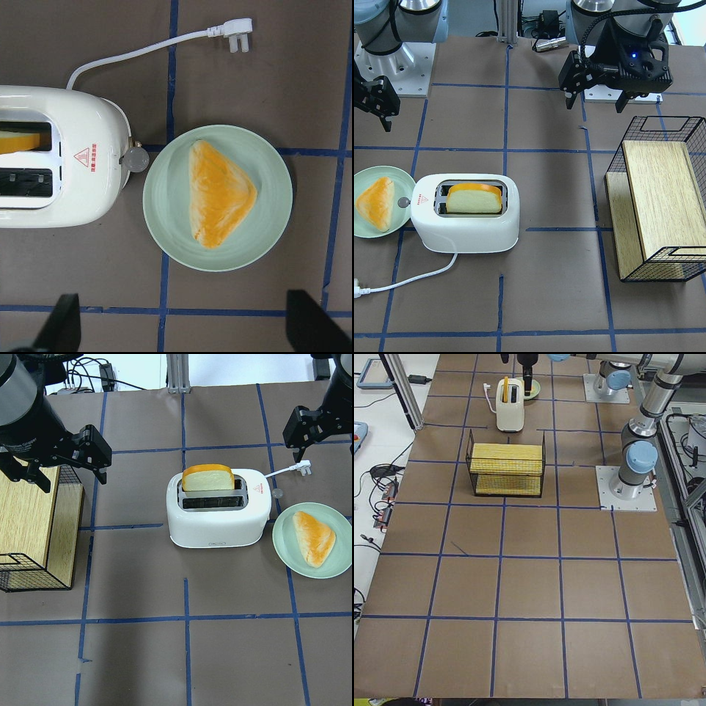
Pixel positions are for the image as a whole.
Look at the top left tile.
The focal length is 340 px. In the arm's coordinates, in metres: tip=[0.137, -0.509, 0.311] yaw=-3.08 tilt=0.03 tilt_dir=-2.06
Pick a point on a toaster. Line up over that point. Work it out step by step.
Toaster: at (15, 204)
Where the gripper would land: (161, 200)
Error right in the image ≈ -0.138 m
Error up in the image ≈ 0.022 m
Image right, in the arm's axes = (cos(yaw), sin(yaw)) = (cos(-3.08), sin(-3.08)) = (-0.998, -0.062)
Image up, in the arm's axes = (-sin(yaw), cos(yaw)) = (0.062, -0.998)
Move = error right × image right + error up × image up = -0.138 × (-0.998, -0.062) + 0.022 × (0.062, -0.998) = (0.139, -0.013) m
Target = tip + move = (0.137, -0.509) + (0.139, -0.013) = (0.276, -0.522) m
Distance to move = √(0.139² + (-0.013)²) = 0.140 m
Lined up before the move (within 0.02 m)? 0.140 ≥ 0.02, so no
